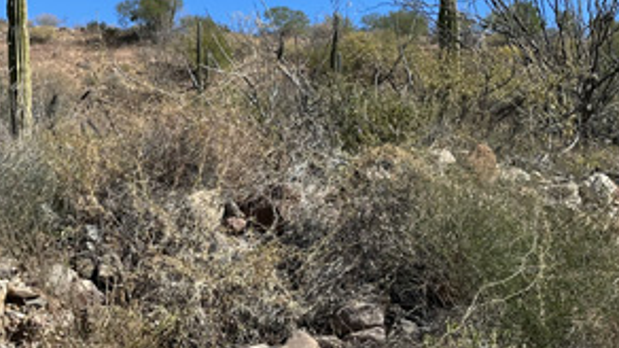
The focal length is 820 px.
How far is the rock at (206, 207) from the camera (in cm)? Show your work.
Endpoints: (207, 189), (207, 230)
Physical size ≈ 26.2 cm
Size in the image = 230 - 189 = 41 px
Distance from the camera = focal length × physical size / size in the image = 820 × 26.2 / 41 = 524.0 cm
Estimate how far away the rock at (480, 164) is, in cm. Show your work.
Endpoints: (482, 142), (482, 180)
Physical size ≈ 28.2 cm
Size in the image = 180 - 142 = 38 px
Distance from the camera = focal length × physical size / size in the image = 820 × 28.2 / 38 = 608.5 cm
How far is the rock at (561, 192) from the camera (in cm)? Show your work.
Endpoints: (546, 193), (579, 194)
Physical size ≈ 24.1 cm
Size in the image = √((579 - 546)² + (194 - 193)²) = 33 px
Distance from the camera = focal length × physical size / size in the image = 820 × 24.1 / 33 = 598.8 cm
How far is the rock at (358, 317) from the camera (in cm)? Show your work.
Endpoints: (331, 321), (384, 311)
Physical size ≈ 31.2 cm
Size in the image = √((384 - 331)² + (321 - 311)²) = 54 px
Distance from the camera = focal length × physical size / size in the image = 820 × 31.2 / 54 = 473.8 cm
